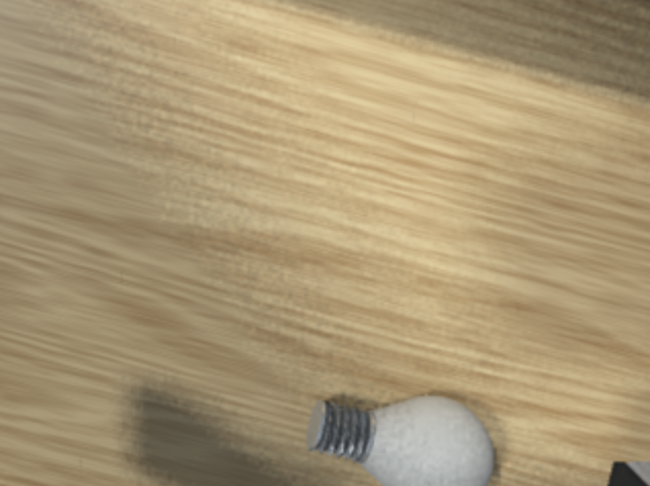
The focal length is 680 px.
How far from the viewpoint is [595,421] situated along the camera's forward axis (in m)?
0.171

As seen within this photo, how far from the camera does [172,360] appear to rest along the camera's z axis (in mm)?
154

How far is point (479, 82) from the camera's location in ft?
0.489

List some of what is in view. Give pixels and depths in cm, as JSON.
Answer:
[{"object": "tray", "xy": [236, 217], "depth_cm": 14.9}, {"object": "bulb", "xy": [411, 448], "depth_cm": 14.3}]

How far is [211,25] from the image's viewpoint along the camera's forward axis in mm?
139

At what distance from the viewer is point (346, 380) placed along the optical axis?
0.528 feet

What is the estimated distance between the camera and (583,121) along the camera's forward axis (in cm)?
15.4

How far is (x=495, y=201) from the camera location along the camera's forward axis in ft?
0.509
